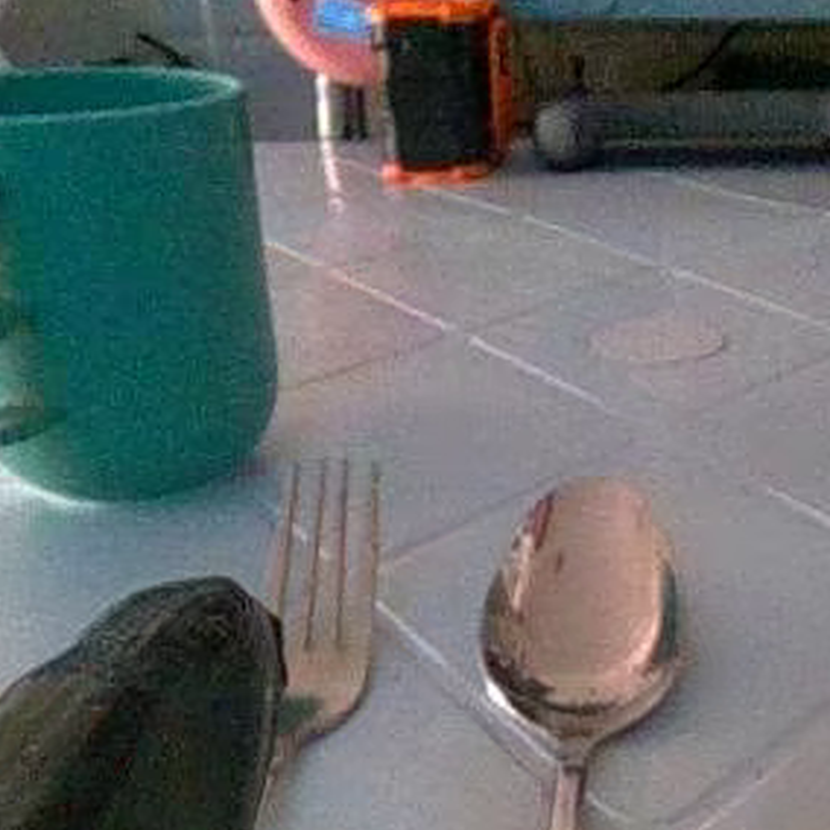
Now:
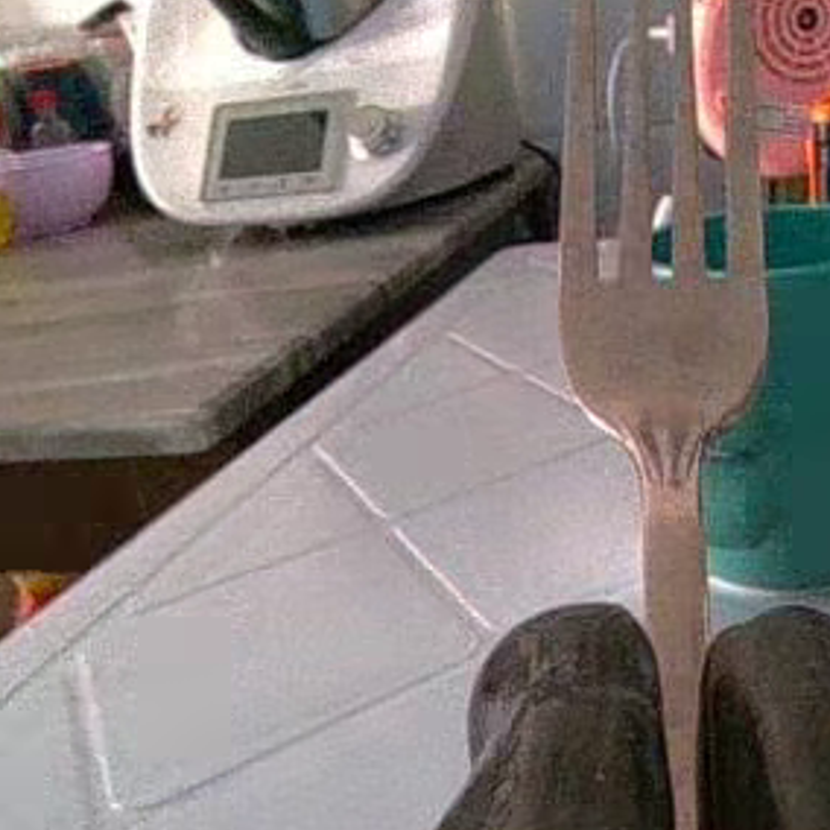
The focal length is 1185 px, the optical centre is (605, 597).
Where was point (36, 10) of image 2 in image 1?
out of view
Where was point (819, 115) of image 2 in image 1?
[376, 15]
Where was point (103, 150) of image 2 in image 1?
out of view
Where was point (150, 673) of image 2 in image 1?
out of view
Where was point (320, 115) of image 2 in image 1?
out of view
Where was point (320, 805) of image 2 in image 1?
out of view
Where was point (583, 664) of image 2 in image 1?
on the gripper
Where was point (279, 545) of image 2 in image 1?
out of view
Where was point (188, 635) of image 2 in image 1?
out of view
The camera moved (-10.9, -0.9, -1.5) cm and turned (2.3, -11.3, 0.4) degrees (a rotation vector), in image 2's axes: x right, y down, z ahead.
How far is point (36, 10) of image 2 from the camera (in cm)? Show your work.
Same point in image 1: out of view, so can't triangulate
Depth by eye: about 114.2 cm
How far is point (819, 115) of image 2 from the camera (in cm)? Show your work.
Same point in image 1: (376, 15)
Lens distortion: small
Without the rotation = (376, 15) rotated by (-2.3, 11.3, -0.4) degrees = (611, 84)
Disparity in x = 611 - 819 = -208 px
Pixels from centre = 611 - 605 = 6 px
Depth = (focal length * move right - pixels from centre * move ahead) / disparity = (1185 * (-10.9) - 6 * (-1.5)) / (-208) = (-12916.5 - (-9)) / (-208) = -12907.5 / (-208) = 62.1 cm
